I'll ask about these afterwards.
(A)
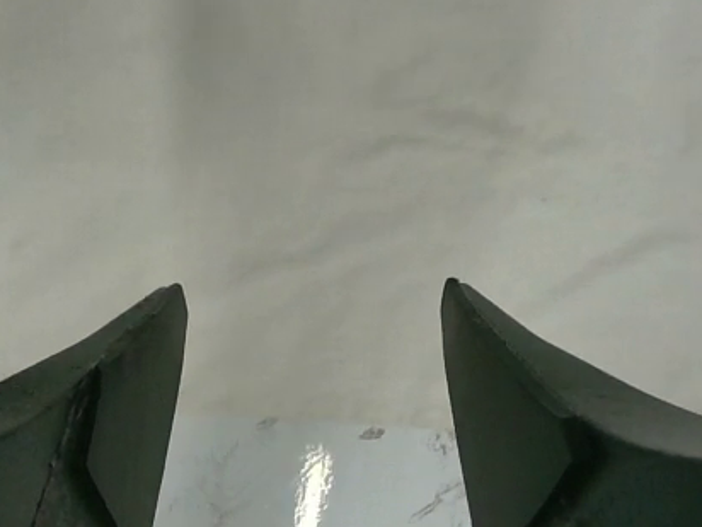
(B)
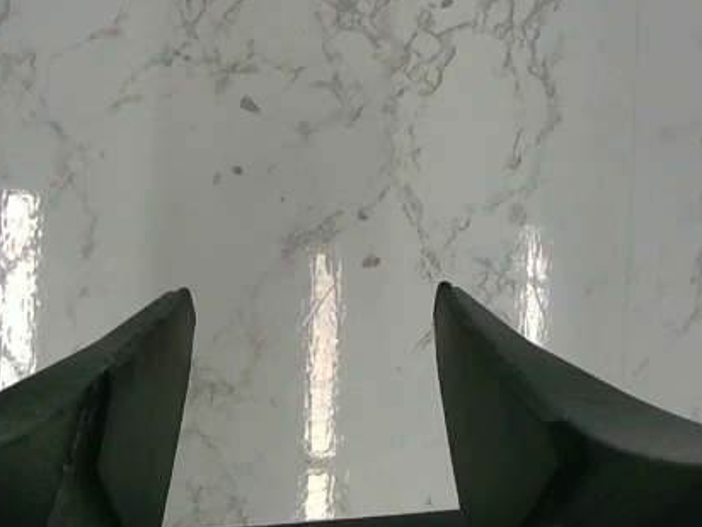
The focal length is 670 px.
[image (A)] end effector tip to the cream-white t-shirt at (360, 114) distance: 0.10 m
